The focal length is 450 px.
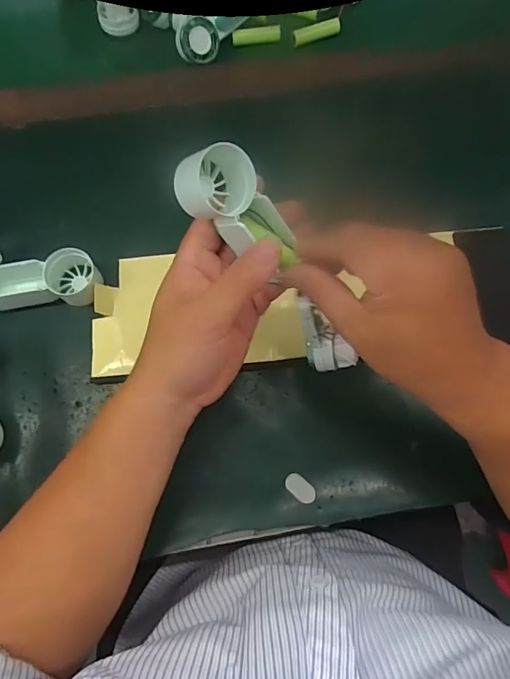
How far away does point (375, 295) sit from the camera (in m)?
0.24

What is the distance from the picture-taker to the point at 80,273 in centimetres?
39.0

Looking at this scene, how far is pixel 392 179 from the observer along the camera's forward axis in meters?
0.50

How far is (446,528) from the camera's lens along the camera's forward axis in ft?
1.89

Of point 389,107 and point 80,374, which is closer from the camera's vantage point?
point 80,374

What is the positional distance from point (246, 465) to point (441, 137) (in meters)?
0.38

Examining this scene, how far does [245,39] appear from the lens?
463 mm

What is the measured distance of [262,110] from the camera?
494mm

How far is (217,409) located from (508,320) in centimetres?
26.6

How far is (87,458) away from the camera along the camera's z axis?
0.28m

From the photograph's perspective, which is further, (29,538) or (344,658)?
(29,538)

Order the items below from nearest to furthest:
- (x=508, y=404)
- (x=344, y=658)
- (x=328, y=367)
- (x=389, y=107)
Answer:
(x=344, y=658), (x=508, y=404), (x=328, y=367), (x=389, y=107)

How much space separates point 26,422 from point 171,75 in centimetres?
37.1

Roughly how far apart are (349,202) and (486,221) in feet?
0.50

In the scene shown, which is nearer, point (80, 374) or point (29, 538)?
point (29, 538)

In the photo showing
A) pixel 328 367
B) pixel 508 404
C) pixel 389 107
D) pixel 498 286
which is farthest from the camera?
pixel 389 107

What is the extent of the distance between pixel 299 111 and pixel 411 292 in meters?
0.35

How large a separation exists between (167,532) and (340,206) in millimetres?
396

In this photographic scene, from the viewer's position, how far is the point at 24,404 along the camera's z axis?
361mm

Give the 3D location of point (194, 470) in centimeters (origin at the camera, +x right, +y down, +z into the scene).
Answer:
(-4.9, 10.6, 36.2)

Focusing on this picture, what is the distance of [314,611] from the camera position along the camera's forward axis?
0.26 metres

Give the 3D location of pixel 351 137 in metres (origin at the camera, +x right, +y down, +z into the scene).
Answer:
(0.107, -0.226, 0.498)

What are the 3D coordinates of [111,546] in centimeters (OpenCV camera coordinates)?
(-9.1, 13.2, 28.3)
